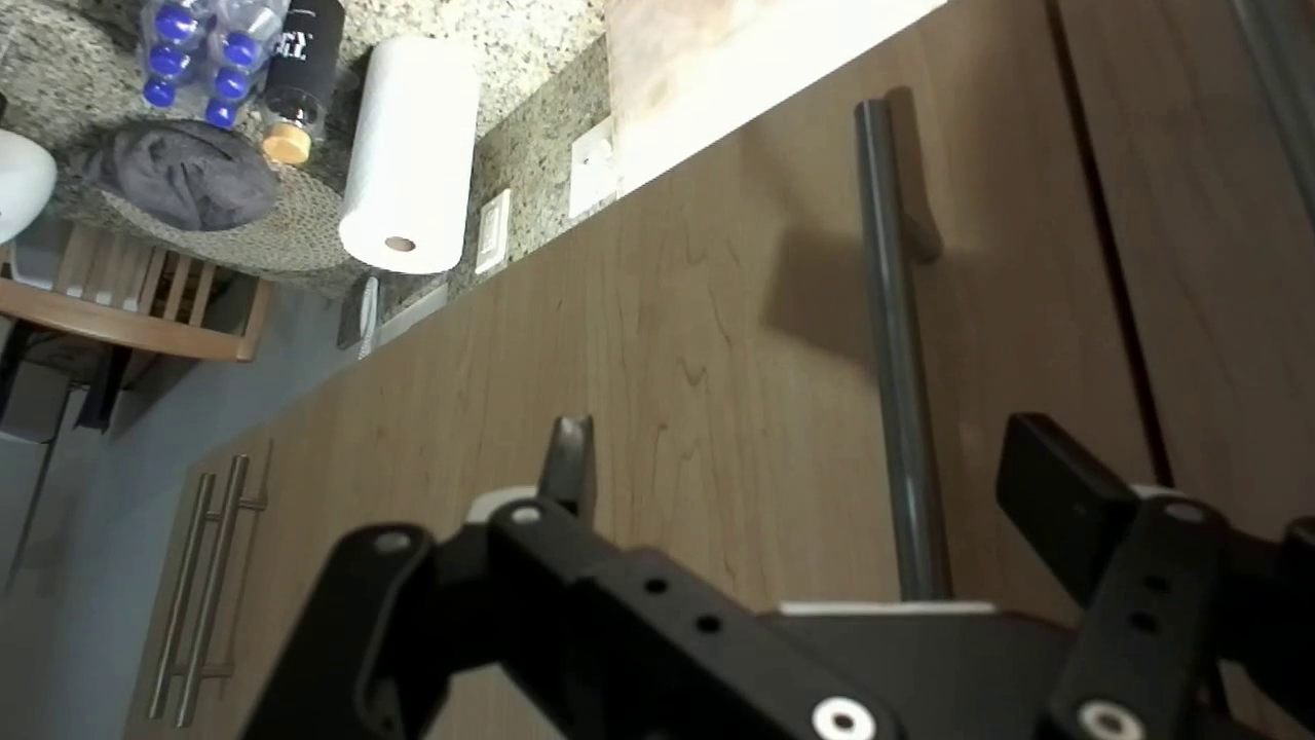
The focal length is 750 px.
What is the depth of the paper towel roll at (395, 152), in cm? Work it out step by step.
Real size ≈ 15.1 cm
Edge pixels: (353, 146), (470, 163)
Apparent size = √((470 - 353)² + (163 - 146)²) = 118 px
Distance from the camera = focal length × real size / apparent size = 750 × 15.1 / 118 = 96.0 cm
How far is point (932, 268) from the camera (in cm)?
23.1
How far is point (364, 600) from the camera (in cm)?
9.5
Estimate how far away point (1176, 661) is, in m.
0.079
